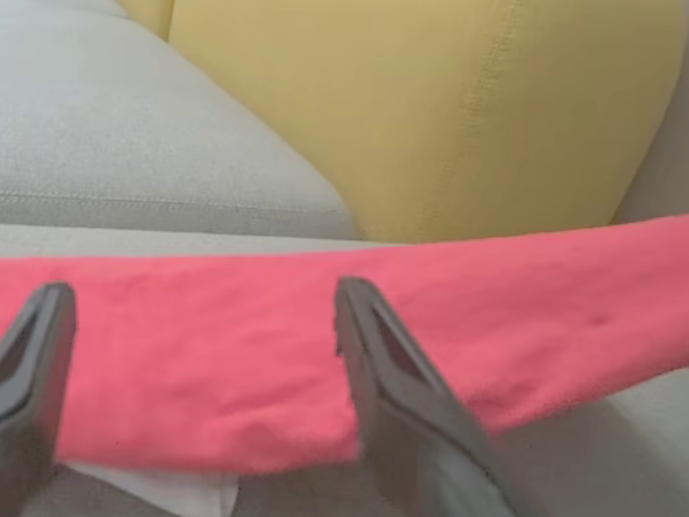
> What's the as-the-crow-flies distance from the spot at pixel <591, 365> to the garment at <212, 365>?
That's roughly 13 cm.
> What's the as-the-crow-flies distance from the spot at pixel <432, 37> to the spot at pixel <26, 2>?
That's roughly 102 cm.
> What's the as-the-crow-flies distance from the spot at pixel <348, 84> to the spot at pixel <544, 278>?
That's roughly 70 cm.
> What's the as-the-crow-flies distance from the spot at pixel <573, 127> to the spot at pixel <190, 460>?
That's roughly 69 cm.
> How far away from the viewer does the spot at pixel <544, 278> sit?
Approximately 26 cm.
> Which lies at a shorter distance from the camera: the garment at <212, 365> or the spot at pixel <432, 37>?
the garment at <212, 365>
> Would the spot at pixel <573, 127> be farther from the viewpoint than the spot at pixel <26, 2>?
No.
